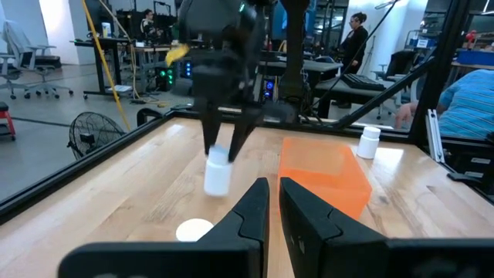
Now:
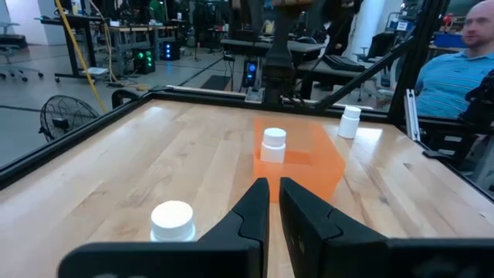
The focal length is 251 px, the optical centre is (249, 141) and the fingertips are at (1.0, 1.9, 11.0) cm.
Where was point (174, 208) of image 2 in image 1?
[197, 226]
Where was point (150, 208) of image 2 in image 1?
[173, 224]
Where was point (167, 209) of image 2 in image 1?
[190, 226]
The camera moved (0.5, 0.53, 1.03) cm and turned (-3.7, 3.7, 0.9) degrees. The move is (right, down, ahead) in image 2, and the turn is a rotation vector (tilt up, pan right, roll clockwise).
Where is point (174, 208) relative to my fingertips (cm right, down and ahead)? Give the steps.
Match in image 1: (197, 226)
Lens distortion: small
With the camera's turn undone = (197, 226) rotated by (3.7, -3.7, -0.9) degrees = (182, 210)
Disparity in x = 182 - 174 = 8 px, too small to triangulate
Estimated depth ≈ 22.9 cm
Right of the camera = (x - centre x) · depth / focal length = (174 - 249) · 22.9 / 251 = -6.8 cm
Down from the camera = (y - centre y) · depth / focal length = (208 - 141) · 22.9 / 251 = 6.1 cm
Offset = (right, down, depth) - fingertips = (-6.8, 6.1, 22.9) - (1.0, 1.9, 11.0) = (-7.8, 4.2, 11.9) cm
Would closing now pinch that exact spot? no
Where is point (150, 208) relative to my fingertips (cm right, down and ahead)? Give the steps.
Match in image 1: (173, 224)
Lens distortion: small
With the camera's turn undone = (173, 224) rotated by (3.7, -3.7, -0.9) degrees = (158, 209)
Disparity in x = 158 - 150 = 8 px, too small to triangulate
Estimated depth ≈ 32.9 cm
Right of the camera = (x - centre x) · depth / focal length = (150 - 249) · 32.9 / 251 = -13.0 cm
Down from the camera = (y - centre y) · depth / focal length = (208 - 141) · 32.9 / 251 = 8.8 cm
Offset = (right, down, depth) - fingertips = (-13.0, 8.8, 32.9) - (1.0, 1.9, 11.0) = (-14.0, 6.9, 21.9) cm
Would closing now pinch that exact spot? no
